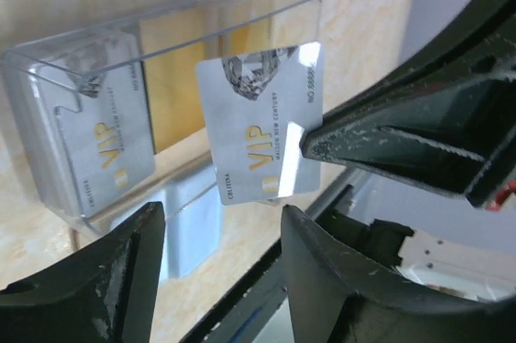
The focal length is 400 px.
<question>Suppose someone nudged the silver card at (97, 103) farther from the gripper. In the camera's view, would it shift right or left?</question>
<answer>Left.</answer>
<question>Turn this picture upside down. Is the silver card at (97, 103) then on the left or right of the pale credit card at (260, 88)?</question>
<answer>Right.</answer>
